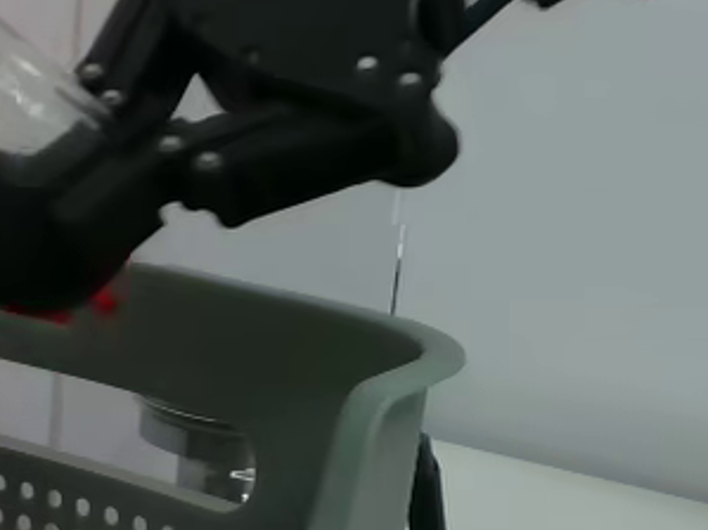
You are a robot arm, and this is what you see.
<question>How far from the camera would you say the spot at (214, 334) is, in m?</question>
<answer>0.390 m.</answer>
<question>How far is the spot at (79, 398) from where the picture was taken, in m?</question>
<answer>0.632 m.</answer>
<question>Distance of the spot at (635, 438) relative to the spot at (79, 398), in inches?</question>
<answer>15.8 in.</answer>
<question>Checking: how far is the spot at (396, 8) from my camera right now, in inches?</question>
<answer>12.6 in.</answer>
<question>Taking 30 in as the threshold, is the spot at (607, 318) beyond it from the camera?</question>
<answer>Yes.</answer>
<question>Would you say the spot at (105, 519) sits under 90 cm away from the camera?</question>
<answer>Yes.</answer>
